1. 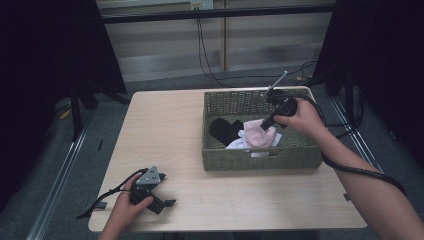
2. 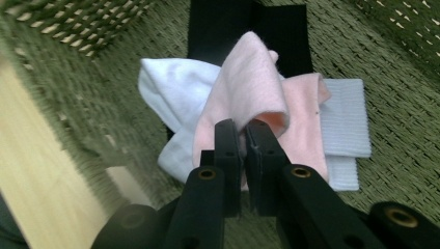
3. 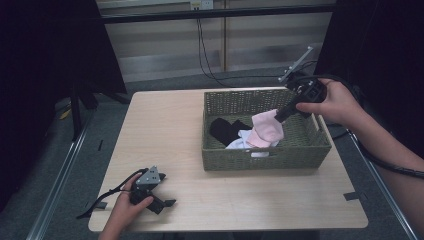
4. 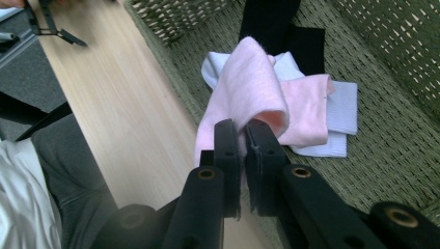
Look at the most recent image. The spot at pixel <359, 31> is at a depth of 0.31 meters.
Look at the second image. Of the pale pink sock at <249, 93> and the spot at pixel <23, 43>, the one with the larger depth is the spot at pixel <23, 43>.
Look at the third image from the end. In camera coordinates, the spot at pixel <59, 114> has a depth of 0.14 meters.
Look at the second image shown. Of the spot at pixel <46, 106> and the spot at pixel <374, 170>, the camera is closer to the spot at pixel <46, 106>.
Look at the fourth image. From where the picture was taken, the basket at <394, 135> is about 0.29 meters away.
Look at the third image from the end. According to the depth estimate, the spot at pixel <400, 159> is 0.20 meters from the camera.
